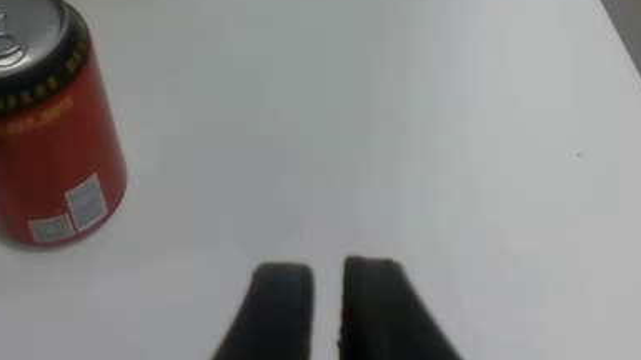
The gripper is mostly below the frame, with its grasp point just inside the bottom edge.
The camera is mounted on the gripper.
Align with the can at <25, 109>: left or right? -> Left.
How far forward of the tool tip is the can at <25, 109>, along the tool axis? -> About 24.5 cm.
